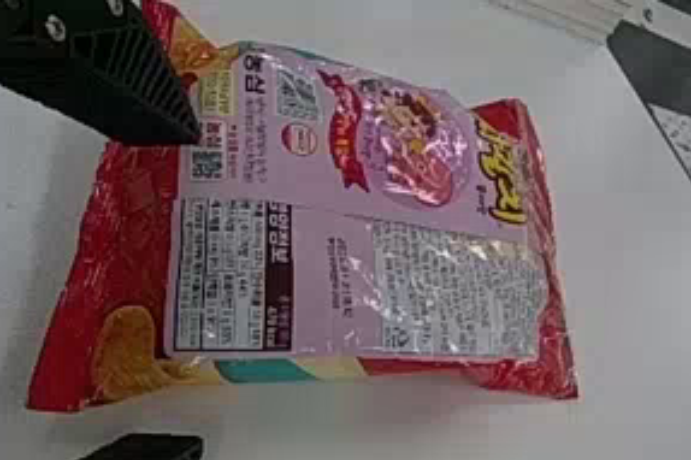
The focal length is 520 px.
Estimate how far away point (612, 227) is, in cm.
38.8
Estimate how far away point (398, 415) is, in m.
0.233
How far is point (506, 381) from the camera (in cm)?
25.4
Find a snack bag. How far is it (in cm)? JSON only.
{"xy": [241, 282], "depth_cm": 18.5}
